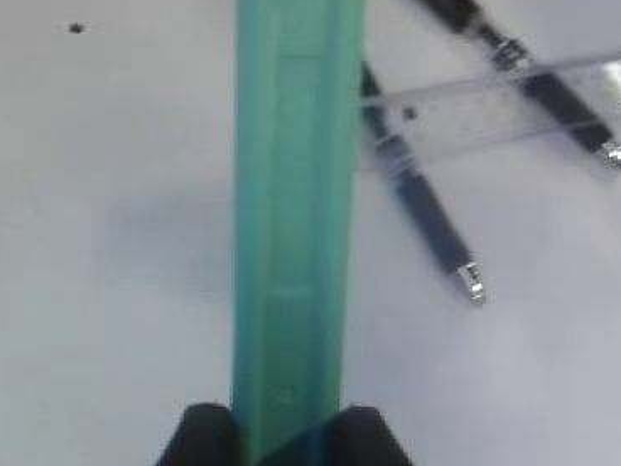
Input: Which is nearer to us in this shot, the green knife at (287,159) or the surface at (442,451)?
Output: It looks like the green knife at (287,159) is nearer.
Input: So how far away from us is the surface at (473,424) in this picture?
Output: 29 cm.
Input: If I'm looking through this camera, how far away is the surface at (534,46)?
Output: Close to 35 cm.
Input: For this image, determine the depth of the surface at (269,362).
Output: Somewhere near 11 cm.
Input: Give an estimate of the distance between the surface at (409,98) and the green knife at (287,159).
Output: ~24 cm
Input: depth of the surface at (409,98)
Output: Roughly 33 cm.
